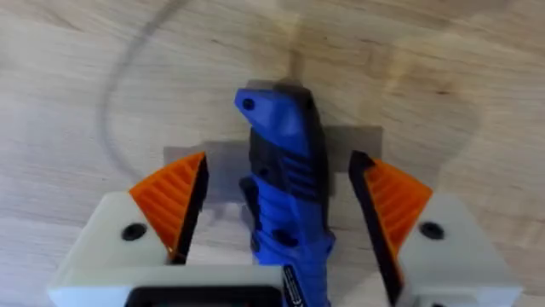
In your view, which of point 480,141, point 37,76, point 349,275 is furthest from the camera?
point 349,275

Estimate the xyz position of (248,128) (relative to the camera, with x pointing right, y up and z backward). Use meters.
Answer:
(-0.018, 0.013, -0.204)

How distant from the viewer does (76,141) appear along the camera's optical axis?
0.661ft

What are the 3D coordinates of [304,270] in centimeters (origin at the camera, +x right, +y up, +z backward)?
(1.8, -7.8, -20.0)

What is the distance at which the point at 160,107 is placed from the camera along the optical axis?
196 mm

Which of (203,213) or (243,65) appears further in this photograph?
(203,213)

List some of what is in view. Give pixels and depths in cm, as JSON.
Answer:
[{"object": "screwdriver", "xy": [285, 170], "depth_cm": 17.6}]

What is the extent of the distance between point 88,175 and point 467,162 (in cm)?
26.2

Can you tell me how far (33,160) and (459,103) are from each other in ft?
0.929

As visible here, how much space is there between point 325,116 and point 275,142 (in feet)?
0.163

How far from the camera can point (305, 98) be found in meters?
0.168

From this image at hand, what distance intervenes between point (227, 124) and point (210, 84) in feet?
0.090

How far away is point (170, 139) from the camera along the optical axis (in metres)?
0.204

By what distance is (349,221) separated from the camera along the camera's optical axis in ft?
0.769

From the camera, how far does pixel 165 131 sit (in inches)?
7.95

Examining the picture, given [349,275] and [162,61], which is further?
[349,275]

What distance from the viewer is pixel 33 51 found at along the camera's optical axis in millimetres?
181

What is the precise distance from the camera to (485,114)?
0.682 feet
